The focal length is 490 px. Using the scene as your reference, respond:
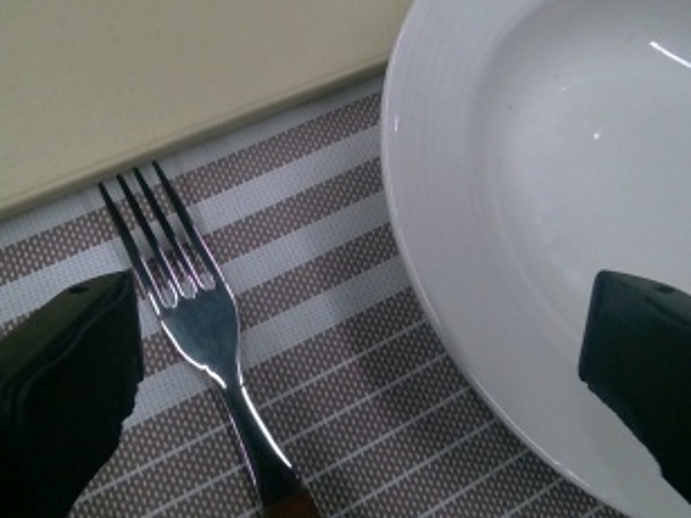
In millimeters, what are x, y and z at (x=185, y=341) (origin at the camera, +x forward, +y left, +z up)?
(149, 50, -26)

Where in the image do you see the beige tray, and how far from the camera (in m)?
[68, 93], 0.159 m

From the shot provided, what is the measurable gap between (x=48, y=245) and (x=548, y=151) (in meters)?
0.17

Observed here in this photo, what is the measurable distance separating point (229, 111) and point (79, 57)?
0.06 m

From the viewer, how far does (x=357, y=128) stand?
17.6 cm

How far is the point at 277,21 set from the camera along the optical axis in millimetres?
178

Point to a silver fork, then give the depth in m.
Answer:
(203,317), 0.151 m

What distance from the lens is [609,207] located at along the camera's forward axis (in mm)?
178

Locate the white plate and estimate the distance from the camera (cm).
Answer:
[606, 160], 18.1 cm

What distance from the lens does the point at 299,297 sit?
0.16 m

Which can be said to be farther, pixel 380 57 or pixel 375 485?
pixel 380 57

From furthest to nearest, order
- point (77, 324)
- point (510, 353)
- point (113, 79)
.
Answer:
point (113, 79) → point (510, 353) → point (77, 324)

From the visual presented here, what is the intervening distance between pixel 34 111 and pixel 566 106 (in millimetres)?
185

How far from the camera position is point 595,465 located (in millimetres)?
129

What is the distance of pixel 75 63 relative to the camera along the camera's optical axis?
162 mm

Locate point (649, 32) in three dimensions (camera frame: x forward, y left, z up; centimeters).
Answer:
(18.5, -11.1, 8.3)

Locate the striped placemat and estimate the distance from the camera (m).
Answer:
(335,270), 0.163 m

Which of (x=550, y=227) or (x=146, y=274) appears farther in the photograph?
(x=550, y=227)

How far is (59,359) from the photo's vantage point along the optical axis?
0.205 ft

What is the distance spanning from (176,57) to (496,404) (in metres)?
0.15

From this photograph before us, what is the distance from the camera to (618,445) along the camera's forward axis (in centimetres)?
13.4
